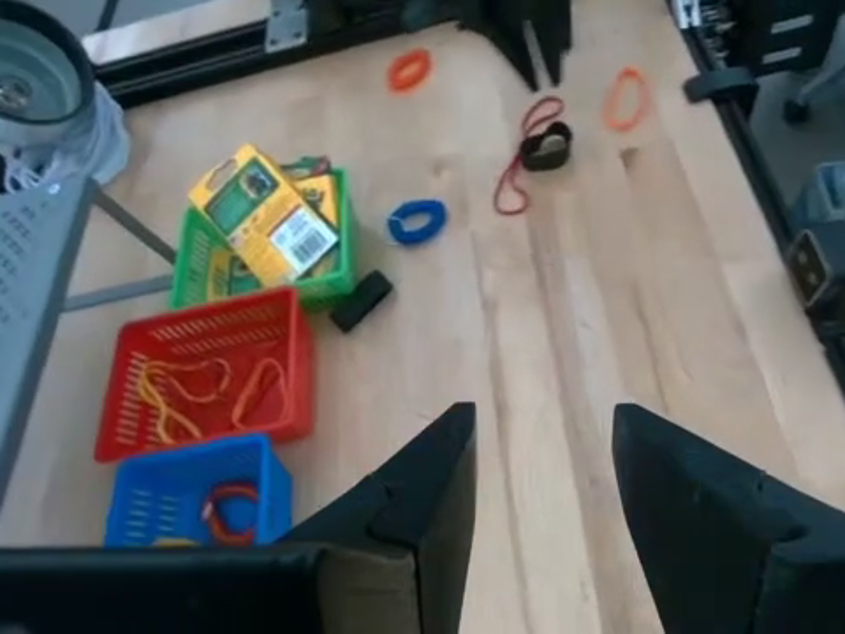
Input: In this wrist-cam shot, is the yellow-and-green packets located at <270, 210> on the left or the right side of the fingers?
Output: left
Input: how far in front of the tool tip is the yellow-and-green packets located at <270, 210>, along the approach
Roughly is fine.
Output: 0.36m
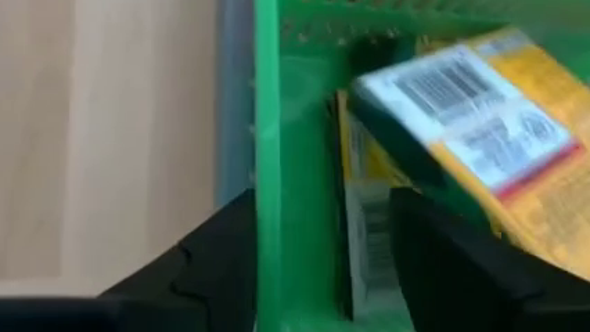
Input: how far in front of the tool tip is the green tray located at <294, 43>, along the approach
Roughly is fine.
Output: 0.08m
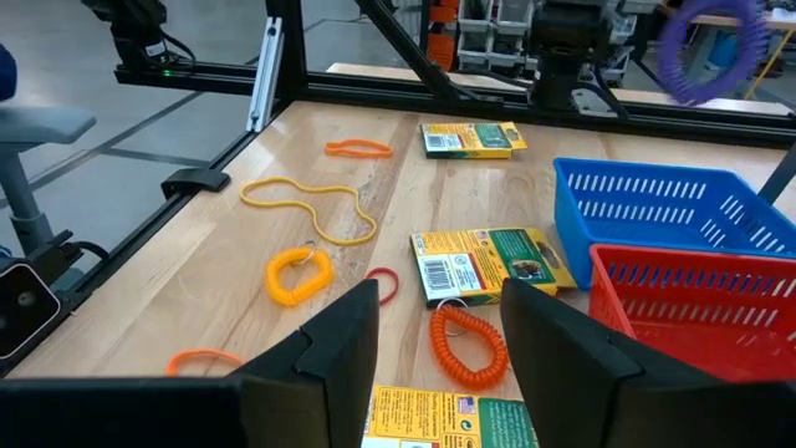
Input: how far in front of the tool tip is the yellow-and-green packet, along the approach
Roughly is fine.
Output: 0.18m
